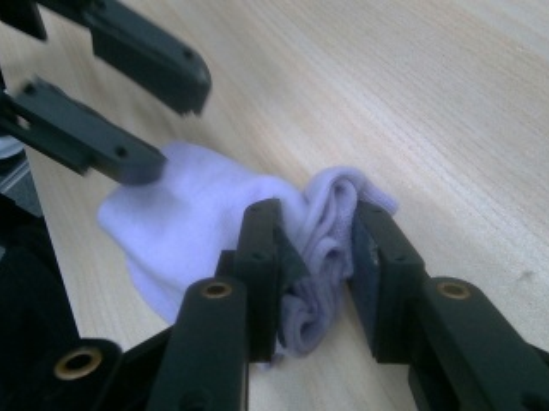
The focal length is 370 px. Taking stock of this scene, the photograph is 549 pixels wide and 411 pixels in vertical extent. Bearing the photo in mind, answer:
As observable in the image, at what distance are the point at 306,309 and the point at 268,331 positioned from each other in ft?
0.055

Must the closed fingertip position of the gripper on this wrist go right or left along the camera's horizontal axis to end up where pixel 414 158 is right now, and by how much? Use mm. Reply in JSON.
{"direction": "right", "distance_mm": 36}

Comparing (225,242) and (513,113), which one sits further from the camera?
(513,113)

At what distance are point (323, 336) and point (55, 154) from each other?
0.295 feet

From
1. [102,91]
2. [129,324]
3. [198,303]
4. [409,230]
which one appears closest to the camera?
[198,303]

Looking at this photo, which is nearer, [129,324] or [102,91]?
[129,324]

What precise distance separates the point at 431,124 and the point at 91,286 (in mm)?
143

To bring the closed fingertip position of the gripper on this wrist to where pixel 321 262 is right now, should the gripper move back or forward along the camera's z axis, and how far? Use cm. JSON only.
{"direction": "back", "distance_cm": 2.1}

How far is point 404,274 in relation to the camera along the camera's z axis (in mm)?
71

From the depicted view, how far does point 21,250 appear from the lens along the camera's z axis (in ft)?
0.932

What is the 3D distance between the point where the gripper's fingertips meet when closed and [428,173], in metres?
0.043

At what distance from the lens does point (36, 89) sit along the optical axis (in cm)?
9.7

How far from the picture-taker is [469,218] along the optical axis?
110mm

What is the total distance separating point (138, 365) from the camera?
0.203ft

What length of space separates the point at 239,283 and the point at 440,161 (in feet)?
0.272

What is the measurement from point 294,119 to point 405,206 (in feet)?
0.180

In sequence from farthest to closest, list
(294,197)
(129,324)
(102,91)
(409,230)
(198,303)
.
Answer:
(102,91) > (129,324) > (409,230) > (294,197) > (198,303)

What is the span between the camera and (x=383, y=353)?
0.077 metres

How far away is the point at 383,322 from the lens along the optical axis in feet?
0.244

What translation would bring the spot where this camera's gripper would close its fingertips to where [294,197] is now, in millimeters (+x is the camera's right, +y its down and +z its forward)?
(-5, -8, -18)

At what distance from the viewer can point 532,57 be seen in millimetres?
119

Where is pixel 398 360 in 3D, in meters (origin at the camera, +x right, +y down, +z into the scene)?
(0.026, 0.032, 0.077)

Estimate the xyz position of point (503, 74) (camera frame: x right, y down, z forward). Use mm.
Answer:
(75, -43, 121)

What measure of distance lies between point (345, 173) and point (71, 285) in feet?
0.415

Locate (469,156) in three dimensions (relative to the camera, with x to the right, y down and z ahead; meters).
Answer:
(0.061, -0.015, 0.116)

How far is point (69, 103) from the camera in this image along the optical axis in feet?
0.326
